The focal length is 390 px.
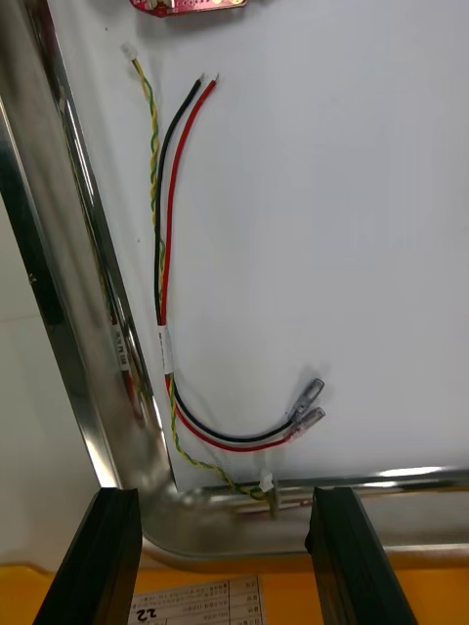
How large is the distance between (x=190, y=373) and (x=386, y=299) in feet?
0.300

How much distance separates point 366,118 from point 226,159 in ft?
0.176

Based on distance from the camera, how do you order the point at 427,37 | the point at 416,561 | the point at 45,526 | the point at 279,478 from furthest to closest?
the point at 45,526, the point at 279,478, the point at 416,561, the point at 427,37

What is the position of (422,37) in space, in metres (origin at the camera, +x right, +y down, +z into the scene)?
(0.067, -0.094, 0.131)

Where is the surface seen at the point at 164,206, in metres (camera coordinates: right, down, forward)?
(-0.025, -0.044, 0.159)

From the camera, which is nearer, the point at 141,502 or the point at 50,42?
the point at 50,42

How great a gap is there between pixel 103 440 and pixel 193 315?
6.5 cm

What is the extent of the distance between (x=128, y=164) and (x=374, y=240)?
10.3 cm

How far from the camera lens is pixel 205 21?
0.138m

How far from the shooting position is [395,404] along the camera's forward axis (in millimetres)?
170

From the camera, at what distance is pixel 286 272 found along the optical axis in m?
0.160

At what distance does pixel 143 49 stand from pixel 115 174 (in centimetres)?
4.7

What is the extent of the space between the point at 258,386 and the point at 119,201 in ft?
0.330

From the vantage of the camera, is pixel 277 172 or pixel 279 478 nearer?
pixel 277 172

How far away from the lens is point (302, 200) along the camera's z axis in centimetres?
15.1

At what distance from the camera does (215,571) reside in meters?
0.176

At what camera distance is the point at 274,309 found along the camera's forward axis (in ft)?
0.541

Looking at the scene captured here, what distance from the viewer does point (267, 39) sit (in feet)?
0.449

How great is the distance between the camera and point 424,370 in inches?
6.45

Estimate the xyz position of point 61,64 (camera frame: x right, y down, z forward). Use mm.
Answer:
(-64, -96, 148)

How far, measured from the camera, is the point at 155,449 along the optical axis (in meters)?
0.187

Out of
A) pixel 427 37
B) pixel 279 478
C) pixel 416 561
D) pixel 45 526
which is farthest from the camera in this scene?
pixel 45 526

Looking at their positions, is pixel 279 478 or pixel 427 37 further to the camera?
pixel 279 478
